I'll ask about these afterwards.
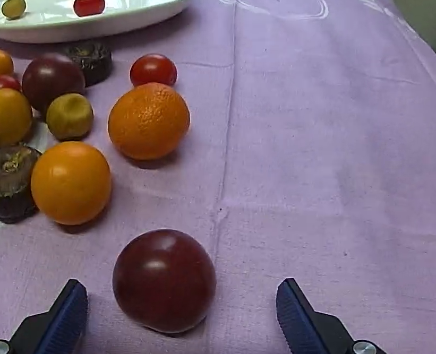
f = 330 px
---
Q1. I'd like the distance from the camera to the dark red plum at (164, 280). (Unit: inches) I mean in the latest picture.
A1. roughly 4.0 inches

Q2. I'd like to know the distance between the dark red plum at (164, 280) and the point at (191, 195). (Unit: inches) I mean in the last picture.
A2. roughly 2.7 inches

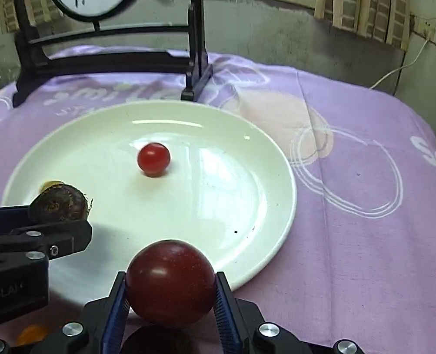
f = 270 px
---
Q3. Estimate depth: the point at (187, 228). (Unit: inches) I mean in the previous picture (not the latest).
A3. roughly 5.9 inches

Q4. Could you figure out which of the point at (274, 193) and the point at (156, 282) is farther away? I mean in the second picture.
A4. the point at (274, 193)

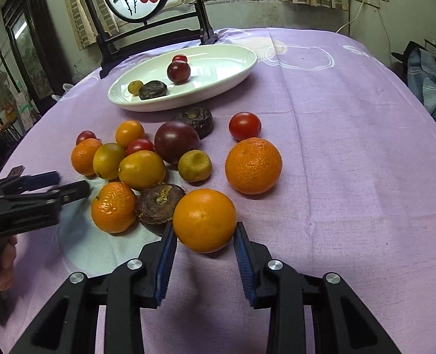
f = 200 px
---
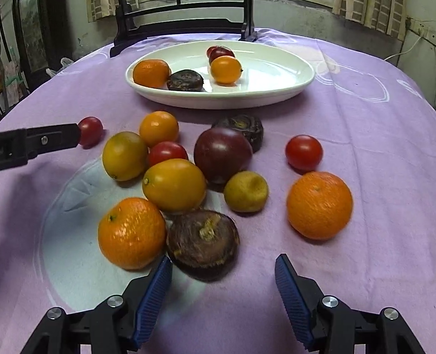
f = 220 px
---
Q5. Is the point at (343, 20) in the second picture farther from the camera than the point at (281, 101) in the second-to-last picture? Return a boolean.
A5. true

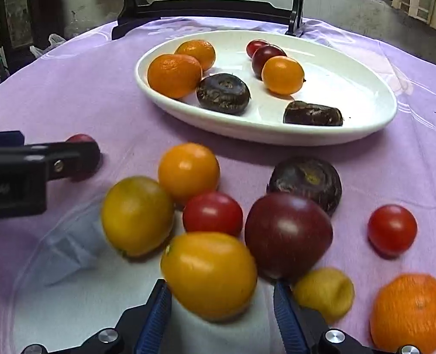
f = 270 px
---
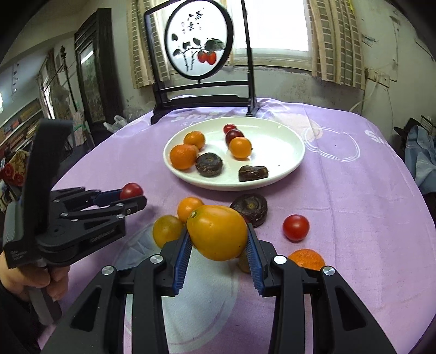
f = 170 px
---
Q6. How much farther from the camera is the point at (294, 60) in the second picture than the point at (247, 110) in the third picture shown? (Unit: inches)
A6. 28.0 inches

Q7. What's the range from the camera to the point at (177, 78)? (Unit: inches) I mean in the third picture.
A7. roughly 11.2 inches

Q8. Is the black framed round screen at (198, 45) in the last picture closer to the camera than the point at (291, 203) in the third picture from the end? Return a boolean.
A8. false

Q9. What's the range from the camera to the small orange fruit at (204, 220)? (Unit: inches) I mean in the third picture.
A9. roughly 3.9 inches

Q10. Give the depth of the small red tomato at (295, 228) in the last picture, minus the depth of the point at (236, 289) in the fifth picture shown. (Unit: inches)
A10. 2.7 inches

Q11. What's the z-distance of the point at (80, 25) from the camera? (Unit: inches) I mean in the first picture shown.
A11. roughly 8.6 inches

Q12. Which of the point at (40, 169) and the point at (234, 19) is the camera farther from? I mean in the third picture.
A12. the point at (234, 19)

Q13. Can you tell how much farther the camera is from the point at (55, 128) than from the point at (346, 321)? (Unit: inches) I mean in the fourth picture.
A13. roughly 2.5 inches

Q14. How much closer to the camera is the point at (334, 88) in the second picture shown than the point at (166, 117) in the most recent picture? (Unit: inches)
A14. 4.8 inches

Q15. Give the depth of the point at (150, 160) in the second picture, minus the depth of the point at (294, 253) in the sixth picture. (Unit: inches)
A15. 3.9 inches

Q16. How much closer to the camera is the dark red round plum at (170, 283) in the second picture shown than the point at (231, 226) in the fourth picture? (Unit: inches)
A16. 1.2 inches

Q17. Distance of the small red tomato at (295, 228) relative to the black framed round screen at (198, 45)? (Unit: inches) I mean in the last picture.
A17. roughly 20.8 inches

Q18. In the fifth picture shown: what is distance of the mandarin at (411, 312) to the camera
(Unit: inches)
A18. roughly 3.1 inches

